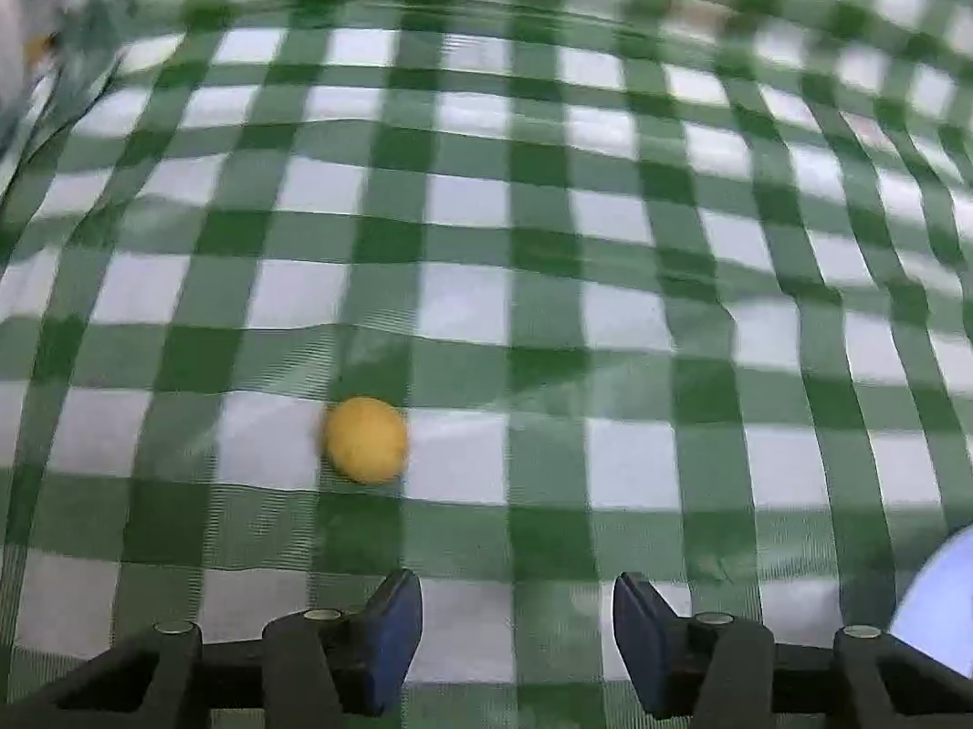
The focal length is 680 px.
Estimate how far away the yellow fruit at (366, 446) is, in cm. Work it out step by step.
Physical size ≈ 2.5 cm
Opposite edges: (366, 397), (366, 483)
Size in the image = 483 - 397 = 86 px
Depth = focal length · physical size / size in the image = 680 · 2.5 / 86 = 19.8 cm
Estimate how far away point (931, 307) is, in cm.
29.7
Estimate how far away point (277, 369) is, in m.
0.21
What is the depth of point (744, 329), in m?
0.26
